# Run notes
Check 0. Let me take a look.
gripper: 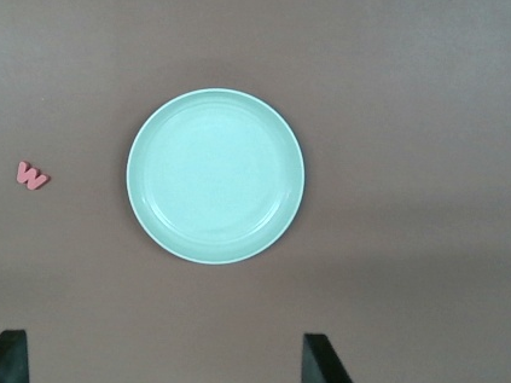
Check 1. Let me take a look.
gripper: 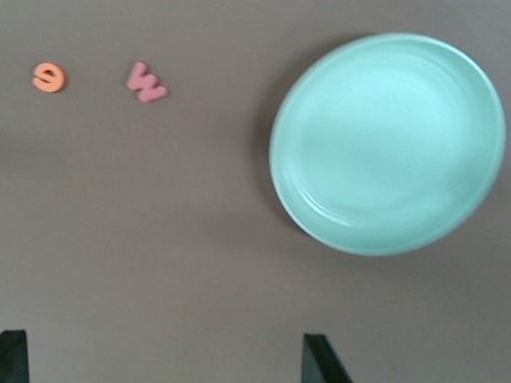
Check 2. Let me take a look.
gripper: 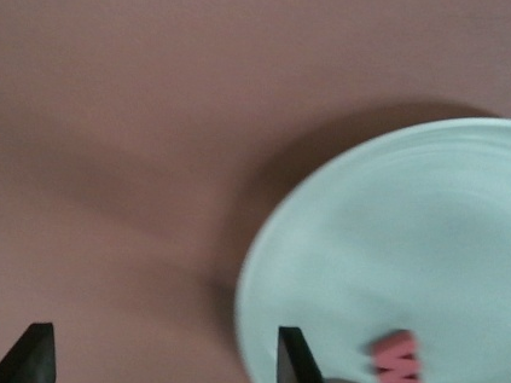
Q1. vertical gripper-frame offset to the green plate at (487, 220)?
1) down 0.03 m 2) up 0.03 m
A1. 2

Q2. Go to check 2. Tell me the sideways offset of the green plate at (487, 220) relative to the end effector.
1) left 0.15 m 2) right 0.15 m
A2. 2

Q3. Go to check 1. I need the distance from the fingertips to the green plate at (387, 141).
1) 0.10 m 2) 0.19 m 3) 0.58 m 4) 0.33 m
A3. 4

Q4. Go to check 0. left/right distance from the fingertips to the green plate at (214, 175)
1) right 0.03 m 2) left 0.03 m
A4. 1

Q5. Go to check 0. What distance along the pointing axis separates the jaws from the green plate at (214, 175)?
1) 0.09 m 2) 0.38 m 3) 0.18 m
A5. 2

